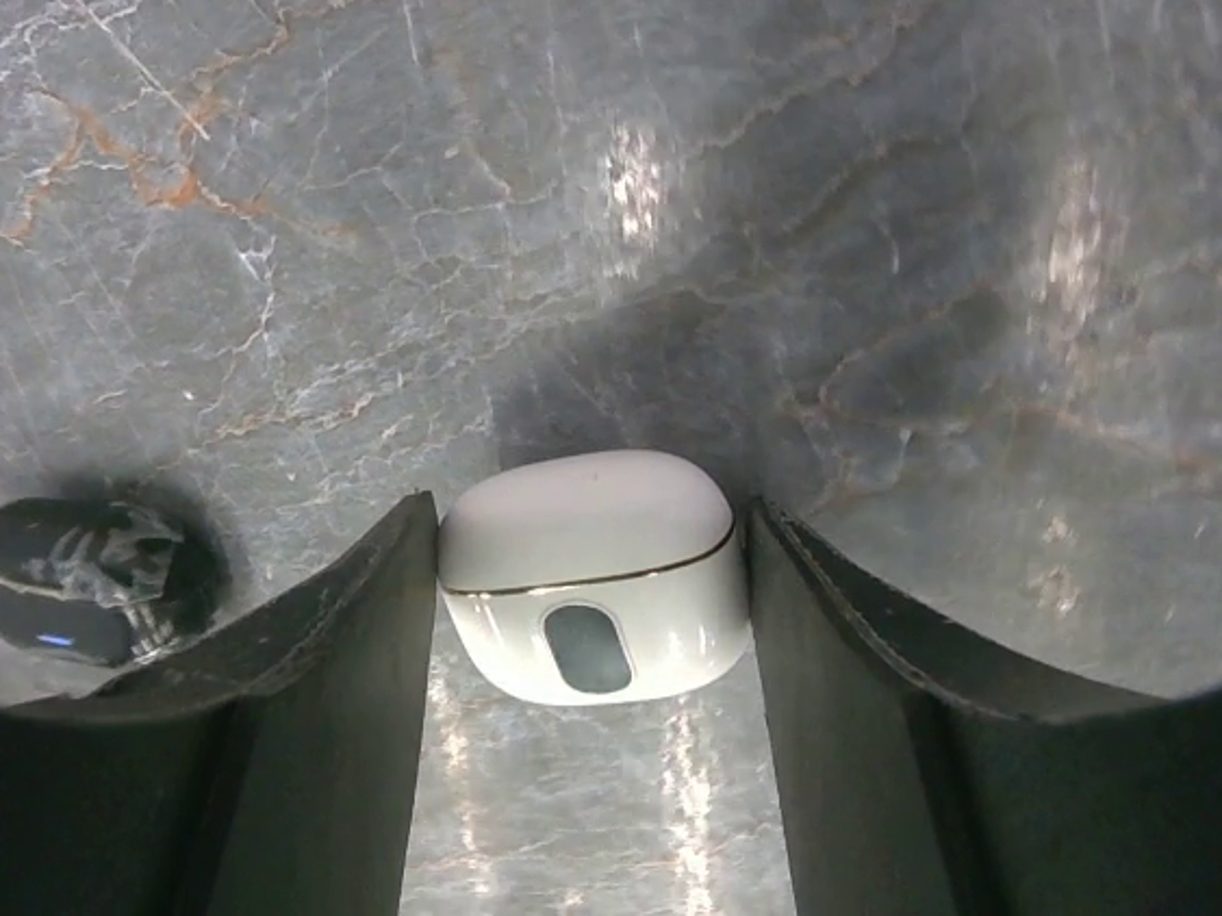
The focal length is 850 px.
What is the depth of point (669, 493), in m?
0.131
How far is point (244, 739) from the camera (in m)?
0.063
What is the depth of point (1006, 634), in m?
0.145
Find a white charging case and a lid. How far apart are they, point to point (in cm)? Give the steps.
White charging case: pixel (593, 569), depth ≈ 12.7 cm
Lid: pixel (597, 515), depth ≈ 13.0 cm
Gap across the image ≈ 0.8 cm
Depth gap = 13.0 − 12.7 = 0.3 cm
Distance = √(gap across the image² + depth gap²) = √(0.8² + 0.3²) = 0.9 cm
